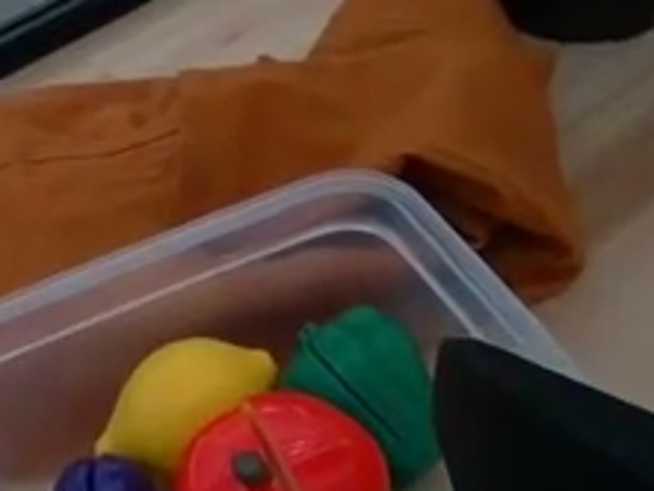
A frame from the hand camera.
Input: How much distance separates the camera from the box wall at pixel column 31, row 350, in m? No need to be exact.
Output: Looks like 0.29 m.
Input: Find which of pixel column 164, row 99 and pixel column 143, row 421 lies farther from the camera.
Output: I'd go with pixel column 164, row 99.
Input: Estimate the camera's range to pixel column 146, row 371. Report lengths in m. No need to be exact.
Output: About 0.30 m from the camera.
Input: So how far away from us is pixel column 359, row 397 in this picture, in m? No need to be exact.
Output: 0.30 m.
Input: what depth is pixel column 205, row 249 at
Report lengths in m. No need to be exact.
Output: It's roughly 0.31 m from the lens.
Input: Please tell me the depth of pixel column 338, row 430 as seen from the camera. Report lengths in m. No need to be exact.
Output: 0.27 m, roughly.
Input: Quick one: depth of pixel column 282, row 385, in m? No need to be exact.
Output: Somewhere near 0.30 m.
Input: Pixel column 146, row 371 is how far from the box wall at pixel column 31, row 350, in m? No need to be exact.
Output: The distance is about 0.04 m.
